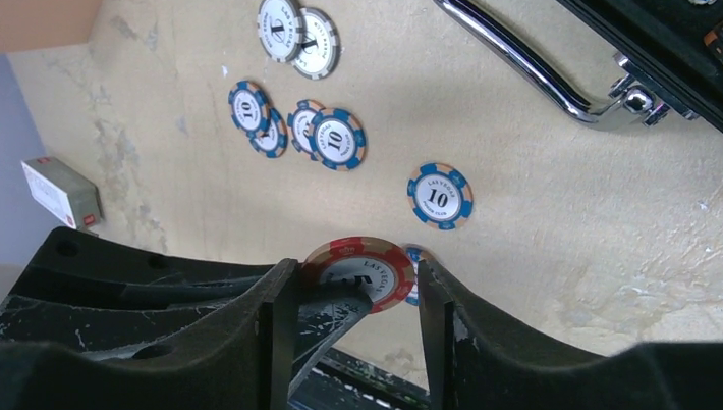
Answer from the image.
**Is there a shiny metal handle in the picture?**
Yes, there is a shiny metal handle at the top right.

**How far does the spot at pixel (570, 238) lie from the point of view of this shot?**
Roughly 8.5 inches.

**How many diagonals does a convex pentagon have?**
A convex pentagon has five diagonals.

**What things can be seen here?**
Poker chips, a black case, a small box, gripper fingers

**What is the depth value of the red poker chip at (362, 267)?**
Roughly 5.8 inches.

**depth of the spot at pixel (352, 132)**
Roughly 10.5 inches.

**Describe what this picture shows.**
A black gripper is at a red chip, with other chips scattered over a pale, marbled surface near a black case with a metal handle.

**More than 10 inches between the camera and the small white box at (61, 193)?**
Yep.

